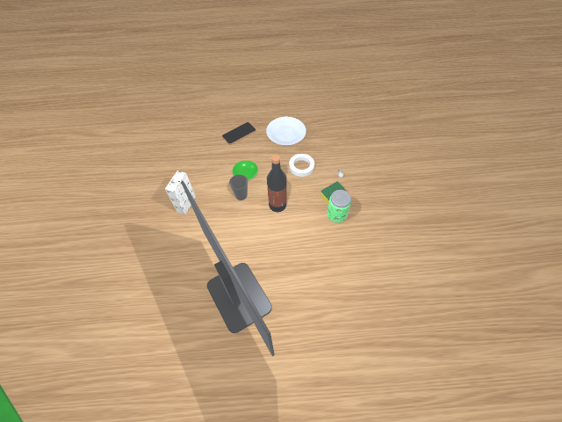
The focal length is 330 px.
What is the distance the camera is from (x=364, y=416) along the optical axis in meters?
1.00

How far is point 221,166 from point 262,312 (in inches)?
27.60

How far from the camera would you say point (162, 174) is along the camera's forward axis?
1501 millimetres

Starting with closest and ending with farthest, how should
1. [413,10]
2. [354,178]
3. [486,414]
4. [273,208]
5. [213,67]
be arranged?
[486,414] → [273,208] → [354,178] → [213,67] → [413,10]

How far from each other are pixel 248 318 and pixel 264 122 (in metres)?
0.97

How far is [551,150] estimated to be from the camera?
1.54 meters

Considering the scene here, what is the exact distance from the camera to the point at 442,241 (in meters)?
1.30

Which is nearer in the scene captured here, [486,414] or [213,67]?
[486,414]

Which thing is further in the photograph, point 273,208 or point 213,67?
point 213,67

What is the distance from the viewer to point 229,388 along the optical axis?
3.419 ft

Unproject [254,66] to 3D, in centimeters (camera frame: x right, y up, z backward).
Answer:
(-15.6, 84.1, -191.6)

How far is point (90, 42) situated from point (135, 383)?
6.686 ft

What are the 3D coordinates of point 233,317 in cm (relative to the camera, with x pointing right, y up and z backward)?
(-16.7, -37.2, -114.8)

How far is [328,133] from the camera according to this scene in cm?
162.5

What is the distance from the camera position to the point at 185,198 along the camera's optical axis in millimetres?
1347

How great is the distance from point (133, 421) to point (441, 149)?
5.320ft

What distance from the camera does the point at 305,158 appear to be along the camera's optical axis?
1.52 metres
